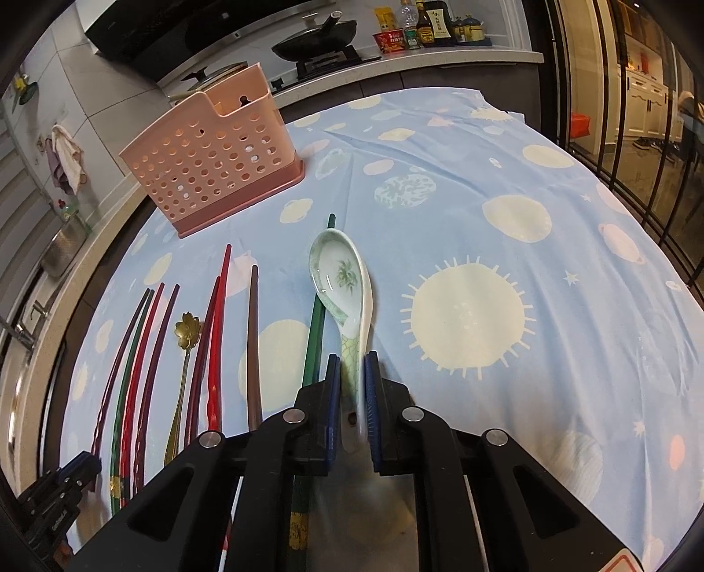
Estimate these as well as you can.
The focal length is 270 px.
* **the surface at x=156, y=236 vs the white ceramic spoon at x=345, y=286 closest:** the white ceramic spoon at x=345, y=286
* **the green chopstick at x=314, y=339 vs the surface at x=340, y=61 closest:** the green chopstick at x=314, y=339
* **the surface at x=135, y=406 vs the surface at x=506, y=156 closest:** the surface at x=135, y=406
* **the surface at x=256, y=142 vs the surface at x=358, y=354 closest:** the surface at x=358, y=354
* **line length the surface at x=284, y=280 to the white ceramic spoon at x=345, y=286:** 5.3 cm
